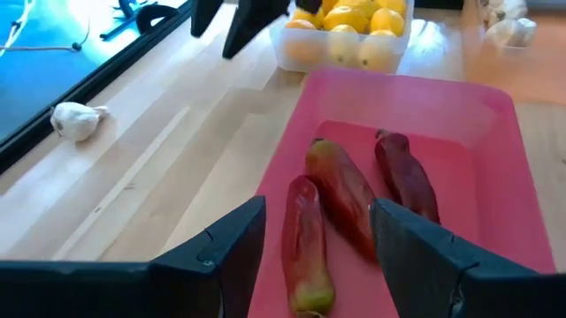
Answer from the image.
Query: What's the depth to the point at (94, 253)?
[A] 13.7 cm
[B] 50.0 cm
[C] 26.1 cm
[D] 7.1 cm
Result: C
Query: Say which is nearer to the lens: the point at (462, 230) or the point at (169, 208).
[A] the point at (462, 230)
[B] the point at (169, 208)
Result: A
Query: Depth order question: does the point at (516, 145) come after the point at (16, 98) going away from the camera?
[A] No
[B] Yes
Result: A
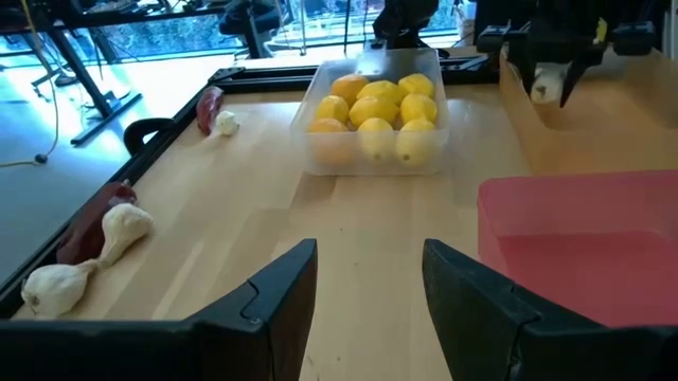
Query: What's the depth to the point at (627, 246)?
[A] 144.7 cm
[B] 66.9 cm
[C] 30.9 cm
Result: C
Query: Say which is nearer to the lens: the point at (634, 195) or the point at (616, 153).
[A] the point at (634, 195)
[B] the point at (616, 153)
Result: A
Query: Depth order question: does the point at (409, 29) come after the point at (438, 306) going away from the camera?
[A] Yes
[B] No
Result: A
